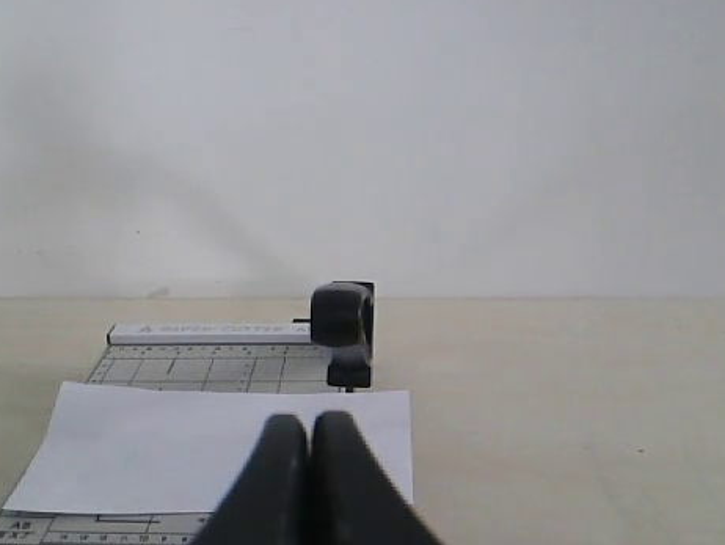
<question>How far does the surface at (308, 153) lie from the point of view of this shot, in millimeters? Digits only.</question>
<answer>649</answer>
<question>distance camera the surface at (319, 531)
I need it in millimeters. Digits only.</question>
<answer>95</answer>
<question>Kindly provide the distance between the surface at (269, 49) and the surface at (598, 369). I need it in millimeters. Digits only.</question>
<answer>353</answer>
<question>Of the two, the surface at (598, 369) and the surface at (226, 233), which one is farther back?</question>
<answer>surface at (226, 233)</answer>
